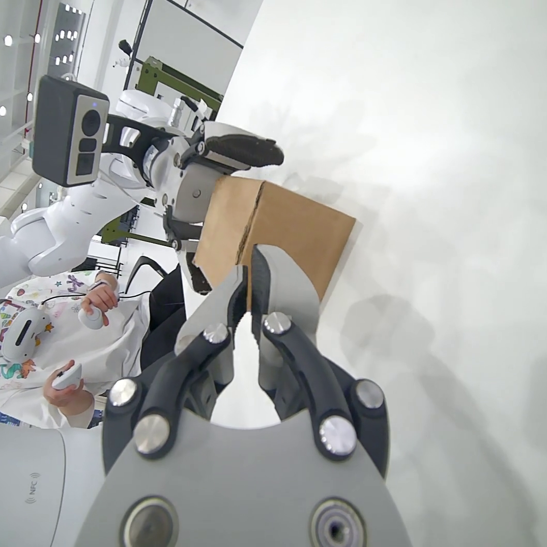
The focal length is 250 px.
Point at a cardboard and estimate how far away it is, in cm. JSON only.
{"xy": [247, 211], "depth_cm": 15.3}
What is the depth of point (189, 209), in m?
0.224
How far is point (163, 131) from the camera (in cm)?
24.7
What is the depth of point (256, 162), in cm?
18.5
